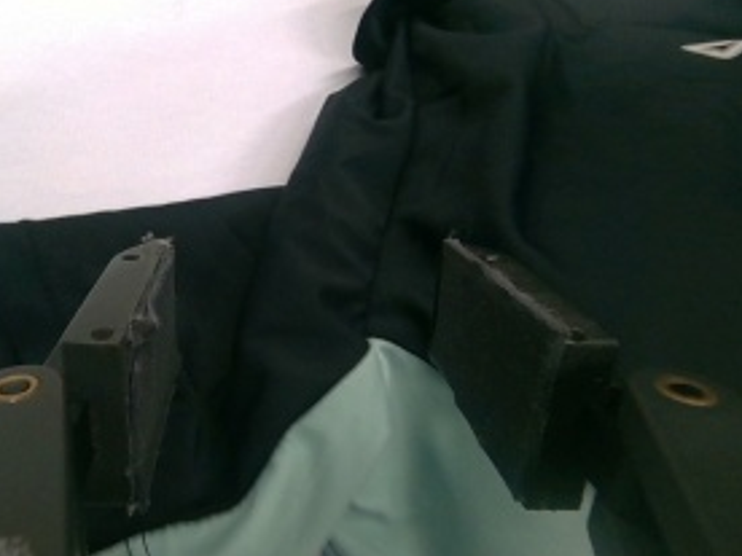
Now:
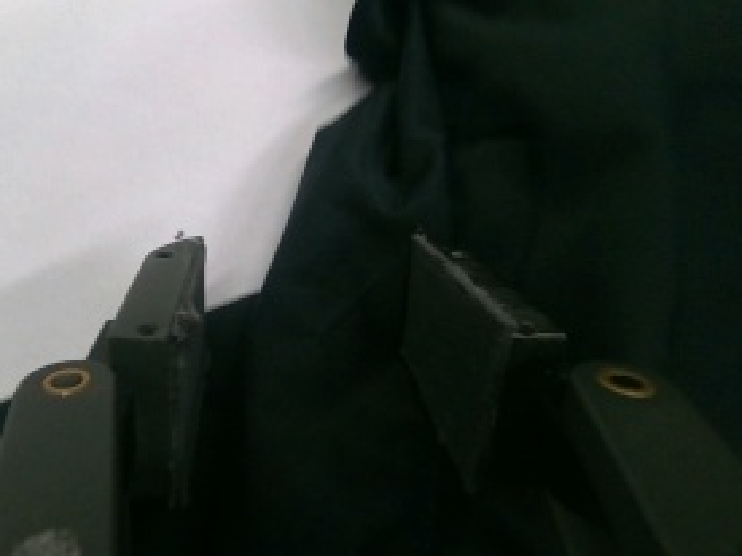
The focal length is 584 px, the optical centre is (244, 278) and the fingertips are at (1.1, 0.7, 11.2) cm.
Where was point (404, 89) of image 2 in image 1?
[389, 72]
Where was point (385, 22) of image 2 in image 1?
[380, 33]
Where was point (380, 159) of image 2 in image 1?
[369, 111]
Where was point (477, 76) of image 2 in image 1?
[437, 66]
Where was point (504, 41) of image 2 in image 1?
[455, 51]
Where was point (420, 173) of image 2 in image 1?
[395, 116]
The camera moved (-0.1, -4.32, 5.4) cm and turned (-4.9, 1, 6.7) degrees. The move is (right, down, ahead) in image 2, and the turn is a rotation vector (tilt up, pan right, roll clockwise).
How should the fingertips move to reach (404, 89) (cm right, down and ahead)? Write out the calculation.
In image 1: (389, 72)
Lens distortion: small
With the camera's turn undone = (389, 72) rotated by (4.9, -1, -6.7) degrees = (355, -1)
Shift in y = -1 - 89 = -90 px
Pixels from centre = -1 - 278 = -279 px
Depth = (focal length * move down - pixels from centre * move ahead) / shift = (584 * (-4.32) - (-279) * 5.4) / (-90) = (-2522.88 - (-1506.6)) / (-90) = -1016.28 / (-90) = 11.3 cm
Right of the camera = (x - centre x) * depth / focal length = (404 - 244) * 11.3 / 584 = 3.1 cm
Down from the camera = (y - centre y) * depth / focal length = (89 - 278) * 11.3 / 584 = -3.7 cm
Offset = (right, down, depth) - fingertips = (3.1, -3.7, 11.3) - (1.1, 0.7, 11.2) = (2.0, -4.4, 0.1) cm
Between the fingers? no
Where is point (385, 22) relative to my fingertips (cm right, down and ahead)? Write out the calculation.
In image 1: (380, 33)
Lens distortion: small
With the camera's turn undone = (380, 33) rotated by (4.9, -1, -6.7) degrees = (341, -41)
Shift in y = -41 - 22 = -63 px
Pixels from centre = -41 - 278 = -319 px
Depth = (focal length * move down - pixels from centre * move ahead) / shift = (584 * (-4.32) - (-319) * 5.4) / (-63) = (-2522.88 - (-1722.6)) / (-63) = -800.28 / (-63) = 12.7 cm
Right of the camera = (x - centre x) * depth / focal length = (385 - 244) * 12.7 / 584 = 3.1 cm
Down from the camera = (y - centre y) * depth / focal length = (22 - 278) * 12.7 / 584 = -5.6 cm
Offset = (right, down, depth) - fingertips = (3.1, -5.6, 12.7) - (1.1, 0.7, 11.2) = (2.0, -6.3, 1.5) cm
Between the fingers? no
